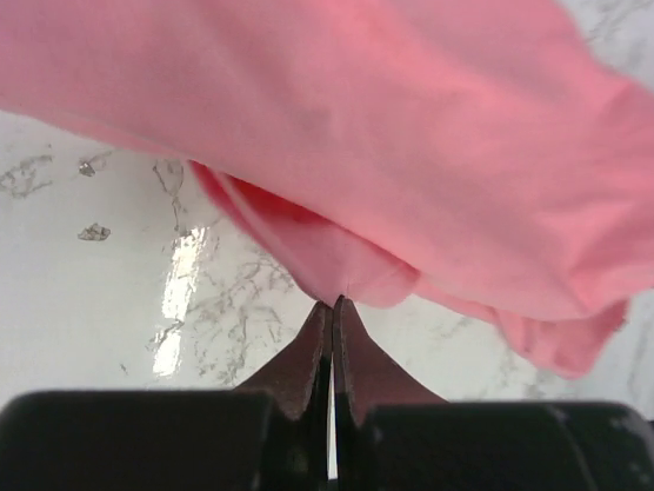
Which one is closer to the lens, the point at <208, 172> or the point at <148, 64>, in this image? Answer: The point at <148, 64>.
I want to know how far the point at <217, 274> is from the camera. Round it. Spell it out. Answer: Twenty-one centimetres.
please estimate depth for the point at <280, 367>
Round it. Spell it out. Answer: Nine centimetres.
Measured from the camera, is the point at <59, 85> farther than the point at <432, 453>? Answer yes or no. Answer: Yes.
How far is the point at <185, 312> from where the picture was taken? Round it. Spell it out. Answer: Twenty-one centimetres.
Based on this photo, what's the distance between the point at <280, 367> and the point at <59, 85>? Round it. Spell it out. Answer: Thirteen centimetres.
